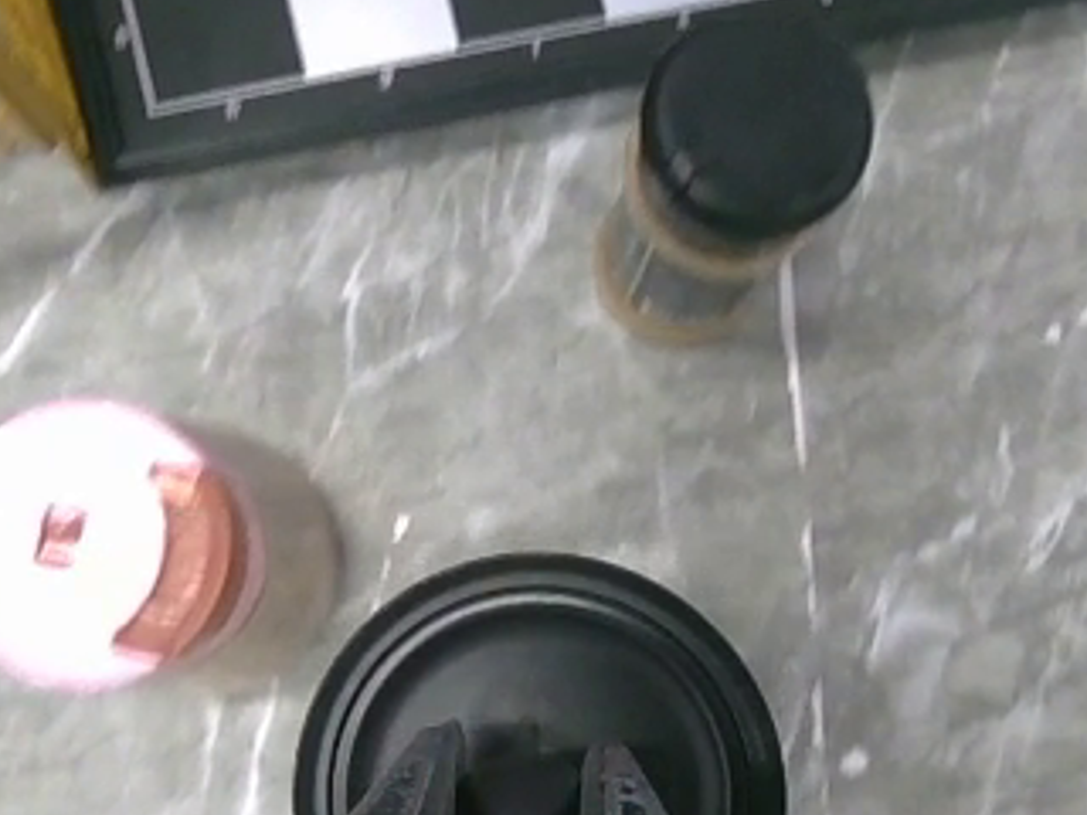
**Question:** How wide is the black round bottle cap seen at (762, 123), for grasping purposes? Give it in cm. Tell me briefly.
**Answer:** About 4.0 cm across.

**Question:** Please report the distance between the lens and the black round bottle cap seen at (762, 123). Give it in cm. Tell me briefly.
**Answer:** I'd say 22.8 cm.

